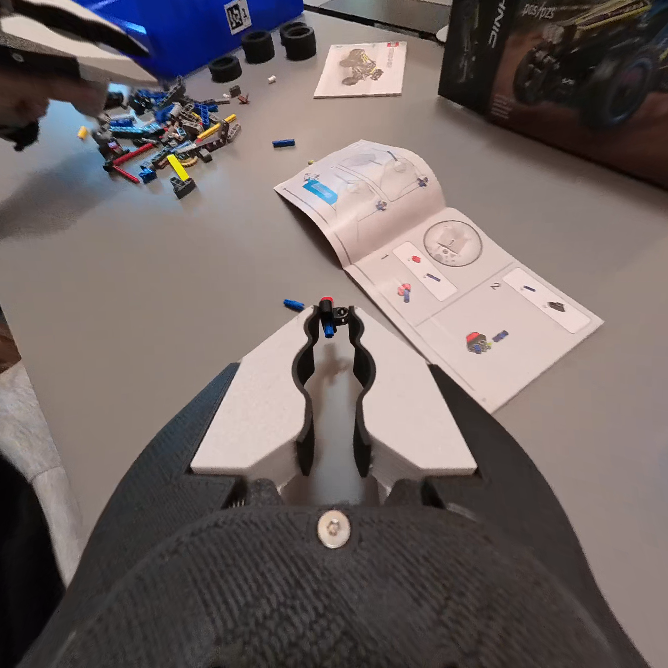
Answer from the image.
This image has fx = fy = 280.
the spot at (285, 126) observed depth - 31.9 cm.
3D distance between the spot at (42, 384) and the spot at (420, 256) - 28.4 cm.
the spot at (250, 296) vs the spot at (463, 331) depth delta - 3.3 cm.
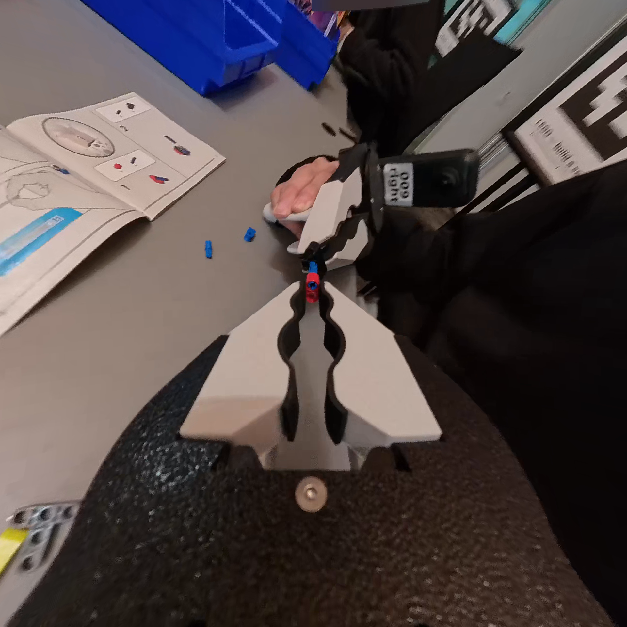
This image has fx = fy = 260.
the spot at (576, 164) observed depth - 50.3 cm.
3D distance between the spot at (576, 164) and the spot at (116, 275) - 76.0 cm.
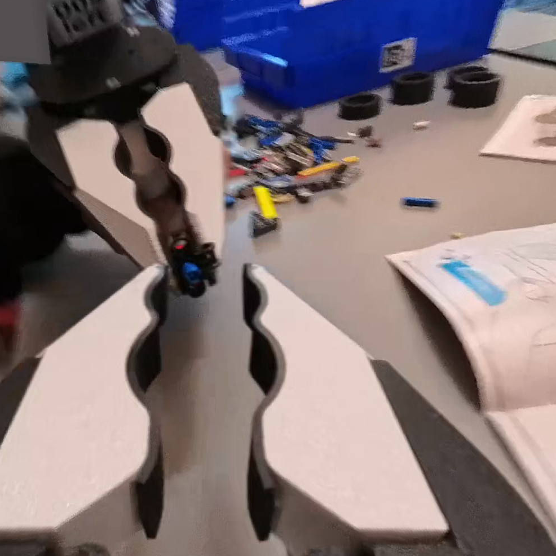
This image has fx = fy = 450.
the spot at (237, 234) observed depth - 34.5 cm.
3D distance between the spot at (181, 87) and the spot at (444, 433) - 18.6 cm.
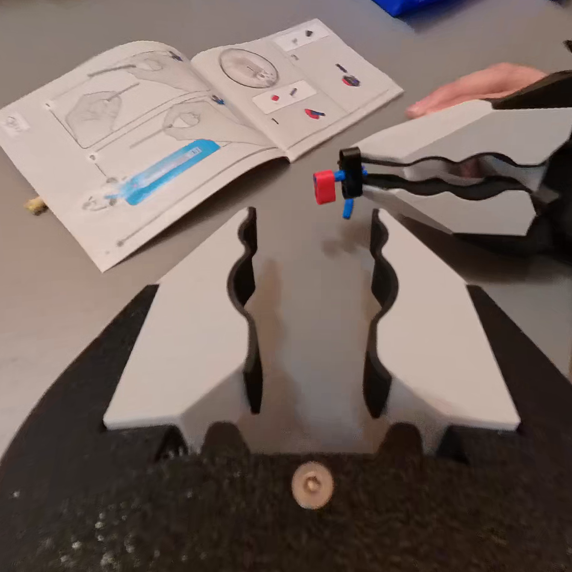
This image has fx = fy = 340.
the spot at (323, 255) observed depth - 20.1 cm.
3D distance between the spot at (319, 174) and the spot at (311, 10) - 24.7 cm.
